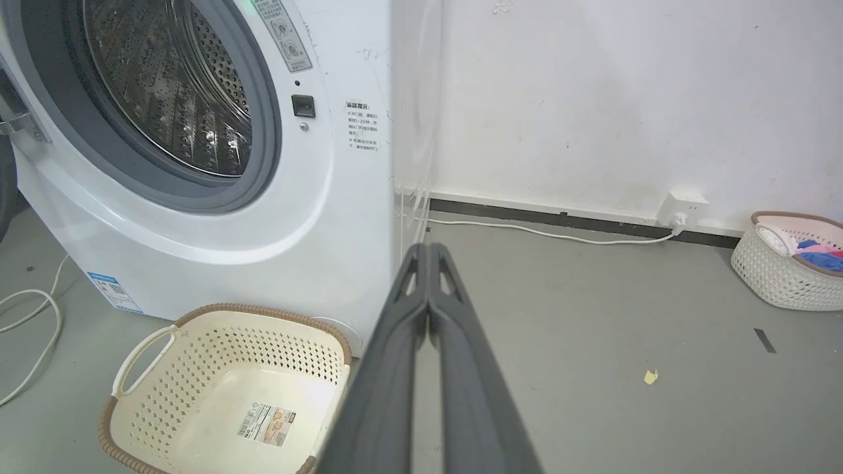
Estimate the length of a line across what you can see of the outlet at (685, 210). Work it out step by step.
Actual span ~ 11.2 cm
Opposite edges: (660, 207), (705, 213)
Span in the image = sqrt((705 - 660)**2 + (213 - 207)**2) = 45 px
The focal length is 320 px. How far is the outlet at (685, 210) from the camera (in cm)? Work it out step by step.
Distance = focal length * actual span / span in the image = 320 * 11.2 / 45 = 79.6 cm
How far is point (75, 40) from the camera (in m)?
0.394
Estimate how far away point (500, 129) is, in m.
0.813
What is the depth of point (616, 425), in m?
0.545
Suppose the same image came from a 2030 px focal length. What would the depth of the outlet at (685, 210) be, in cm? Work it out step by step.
Distance = focal length * actual span / span in the image = 2030 * 11.2 / 45 = 505.2 cm
